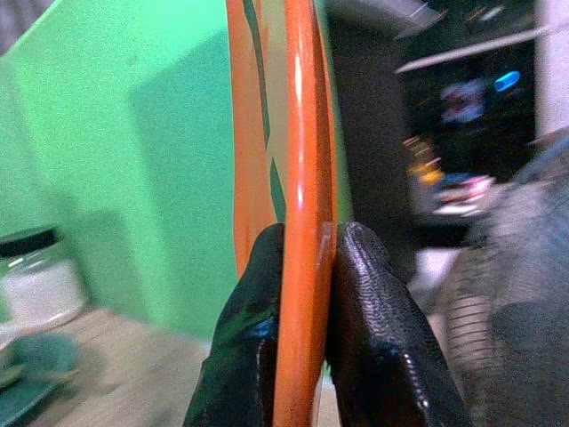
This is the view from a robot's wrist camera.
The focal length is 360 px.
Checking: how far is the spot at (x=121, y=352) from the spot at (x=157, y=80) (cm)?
34.6cm
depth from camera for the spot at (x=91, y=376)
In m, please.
0.423m
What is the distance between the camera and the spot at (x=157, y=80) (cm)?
37.8cm
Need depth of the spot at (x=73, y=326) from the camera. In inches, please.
22.8in
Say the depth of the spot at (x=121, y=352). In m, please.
0.469m
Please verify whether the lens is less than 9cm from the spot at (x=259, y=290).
Yep
